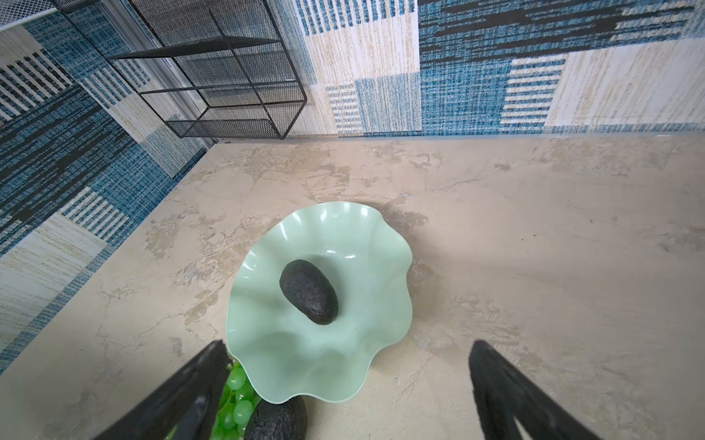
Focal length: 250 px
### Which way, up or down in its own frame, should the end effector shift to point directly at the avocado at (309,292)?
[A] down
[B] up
A

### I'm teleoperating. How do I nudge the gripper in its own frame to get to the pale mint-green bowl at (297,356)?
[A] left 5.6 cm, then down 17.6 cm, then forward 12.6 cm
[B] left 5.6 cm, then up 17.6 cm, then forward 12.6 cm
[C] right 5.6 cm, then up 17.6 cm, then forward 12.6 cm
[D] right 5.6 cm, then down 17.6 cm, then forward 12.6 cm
A

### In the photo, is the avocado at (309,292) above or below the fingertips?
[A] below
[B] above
B

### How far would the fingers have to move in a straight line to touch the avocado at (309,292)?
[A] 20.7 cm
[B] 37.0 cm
A

